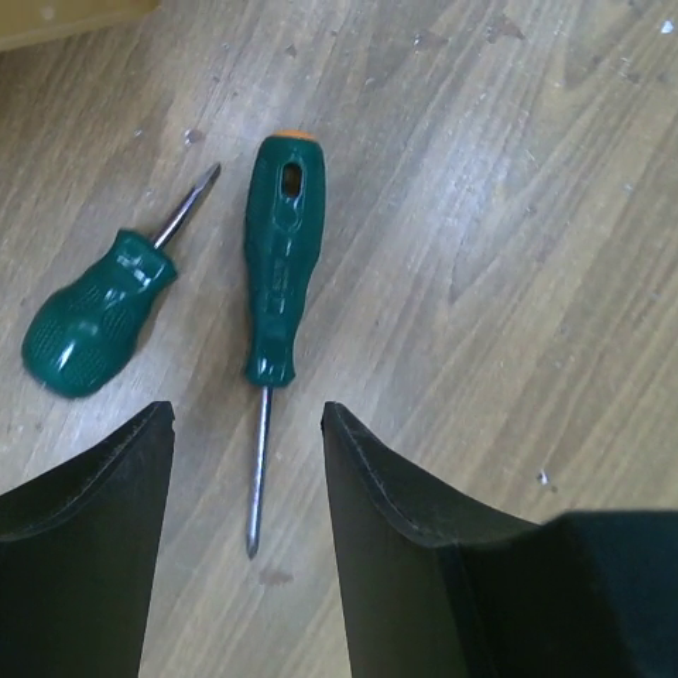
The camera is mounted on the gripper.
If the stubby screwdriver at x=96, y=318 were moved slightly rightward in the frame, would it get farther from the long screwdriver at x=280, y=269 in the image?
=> no
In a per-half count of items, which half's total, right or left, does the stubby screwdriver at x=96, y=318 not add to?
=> right
